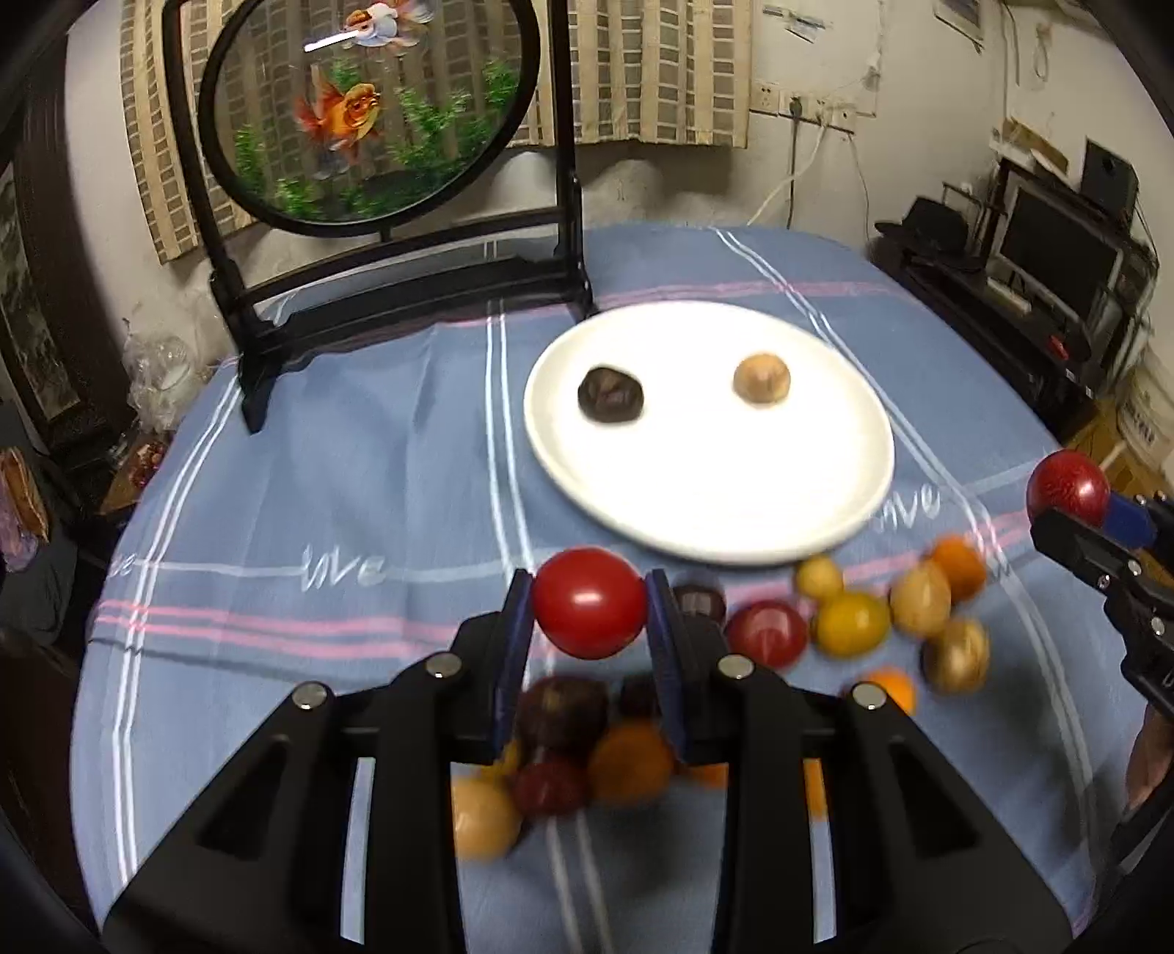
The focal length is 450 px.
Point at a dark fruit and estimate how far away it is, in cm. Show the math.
Pixel: (610, 395)
Edges: (577, 395), (643, 395)
Size in pixels = 643 - 577 = 66 px
Real size ≈ 4.4 cm
Distance from the camera = focal length · real size / size in pixels = 450 · 4.4 / 66 = 30.0 cm
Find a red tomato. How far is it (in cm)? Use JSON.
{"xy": [588, 602], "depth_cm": 10.8}
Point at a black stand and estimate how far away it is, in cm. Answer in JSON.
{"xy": [367, 111], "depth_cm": 25.1}
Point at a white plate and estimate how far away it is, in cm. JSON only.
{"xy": [707, 507], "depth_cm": 26.2}
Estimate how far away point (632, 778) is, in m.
0.148
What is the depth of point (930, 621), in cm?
17.6
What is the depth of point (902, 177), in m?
0.883
